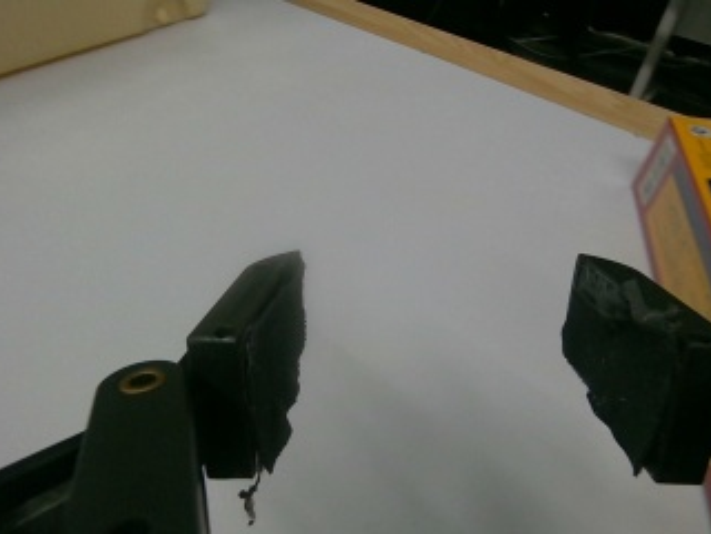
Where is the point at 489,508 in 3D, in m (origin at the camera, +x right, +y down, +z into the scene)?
(0.053, 0.094, 0.185)

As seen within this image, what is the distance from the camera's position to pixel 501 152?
341 millimetres

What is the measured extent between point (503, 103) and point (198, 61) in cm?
26.6

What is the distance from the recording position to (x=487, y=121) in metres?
0.368

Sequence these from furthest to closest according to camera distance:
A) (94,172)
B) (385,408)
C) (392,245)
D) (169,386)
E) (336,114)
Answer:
(336,114), (94,172), (392,245), (385,408), (169,386)

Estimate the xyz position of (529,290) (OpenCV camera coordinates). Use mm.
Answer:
(95, 13, 257)

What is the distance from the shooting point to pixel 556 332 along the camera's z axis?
0.238 metres

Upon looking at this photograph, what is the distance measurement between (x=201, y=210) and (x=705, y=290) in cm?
27.3

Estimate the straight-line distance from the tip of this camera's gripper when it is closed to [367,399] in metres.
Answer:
0.119

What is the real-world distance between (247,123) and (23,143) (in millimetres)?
153

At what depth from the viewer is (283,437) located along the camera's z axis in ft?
0.280

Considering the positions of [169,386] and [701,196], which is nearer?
[169,386]

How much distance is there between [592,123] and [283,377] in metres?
0.366

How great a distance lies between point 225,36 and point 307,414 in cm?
39.4

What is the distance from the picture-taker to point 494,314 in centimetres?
24.7

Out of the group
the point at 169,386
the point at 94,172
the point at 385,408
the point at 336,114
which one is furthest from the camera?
the point at 336,114

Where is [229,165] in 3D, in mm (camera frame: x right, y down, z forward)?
(-84, -68, 332)

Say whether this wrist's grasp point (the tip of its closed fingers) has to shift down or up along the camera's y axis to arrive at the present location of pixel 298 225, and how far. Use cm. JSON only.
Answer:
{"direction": "up", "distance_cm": 3.1}

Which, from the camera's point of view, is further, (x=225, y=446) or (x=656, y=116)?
(x=656, y=116)

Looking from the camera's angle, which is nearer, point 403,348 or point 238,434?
point 238,434

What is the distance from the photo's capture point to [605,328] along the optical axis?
0.084 metres

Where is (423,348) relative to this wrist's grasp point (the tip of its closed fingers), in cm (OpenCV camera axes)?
(1.7, 3.3, 12.3)

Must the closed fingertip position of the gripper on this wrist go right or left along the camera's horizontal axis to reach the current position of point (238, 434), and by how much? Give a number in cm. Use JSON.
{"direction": "left", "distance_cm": 3.4}

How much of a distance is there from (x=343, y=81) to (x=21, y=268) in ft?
0.885

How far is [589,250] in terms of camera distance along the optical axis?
0.276m

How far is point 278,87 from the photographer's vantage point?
0.402 m

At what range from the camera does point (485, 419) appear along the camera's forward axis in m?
0.209
